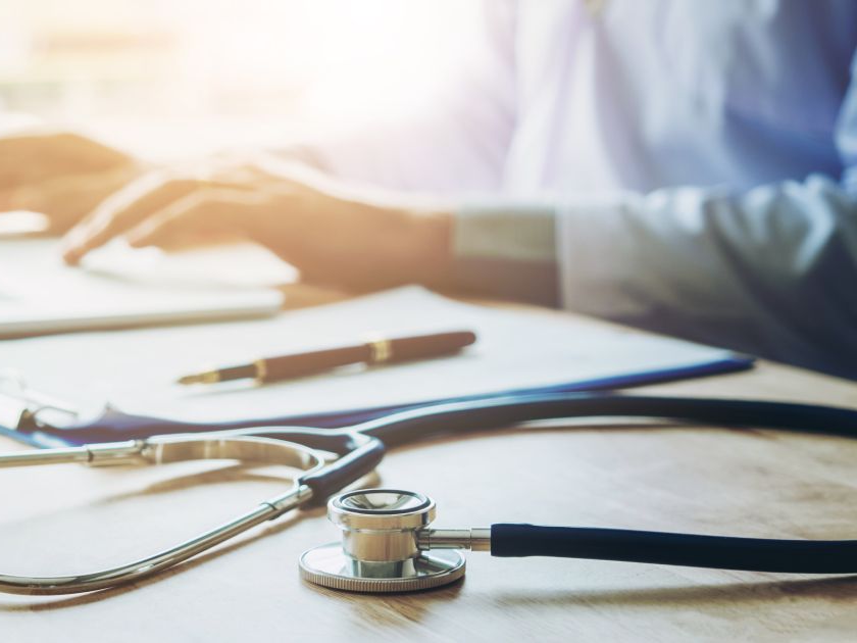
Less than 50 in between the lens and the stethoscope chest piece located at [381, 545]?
yes
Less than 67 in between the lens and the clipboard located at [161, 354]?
yes
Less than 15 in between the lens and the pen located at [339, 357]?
no
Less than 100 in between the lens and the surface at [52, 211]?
yes
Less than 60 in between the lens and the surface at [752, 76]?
yes
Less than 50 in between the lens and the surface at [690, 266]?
yes
